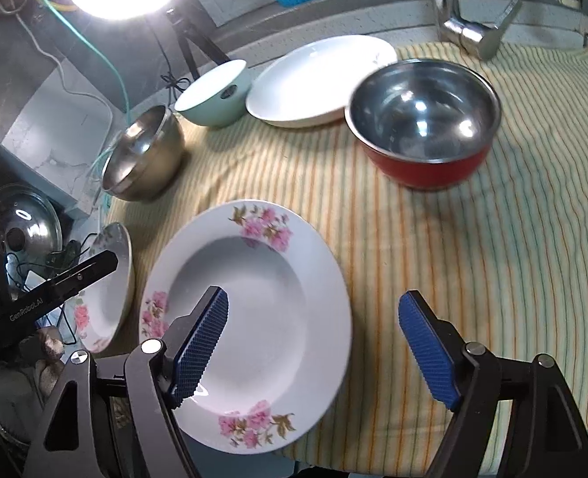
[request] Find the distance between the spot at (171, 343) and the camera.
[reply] Roughly 7.6 cm
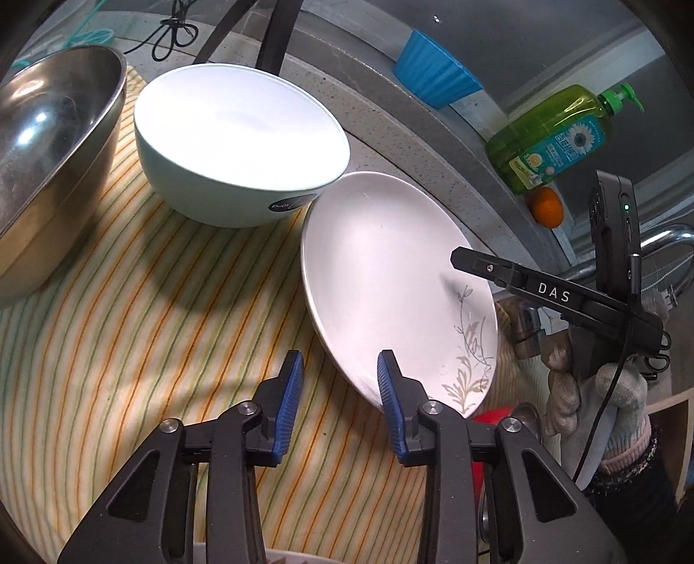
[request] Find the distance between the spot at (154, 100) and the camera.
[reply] Roughly 6.7 cm
